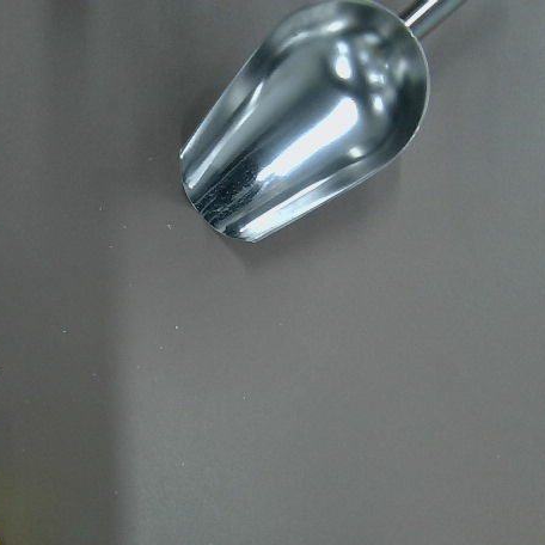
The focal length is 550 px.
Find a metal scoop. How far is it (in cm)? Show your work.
Pixel: (323, 106)
Endpoints: (261, 47), (391, 159)
Size in pixels = √((391 − 261)² + (159 − 47)²) = 172 px
True size ≈ 9.6 cm
Depth = focal length × true size / size in pixels = 550 × 9.6 / 172 = 30.7 cm
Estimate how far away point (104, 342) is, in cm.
34.5
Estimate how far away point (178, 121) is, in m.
0.341
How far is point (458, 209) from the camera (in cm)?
34.1
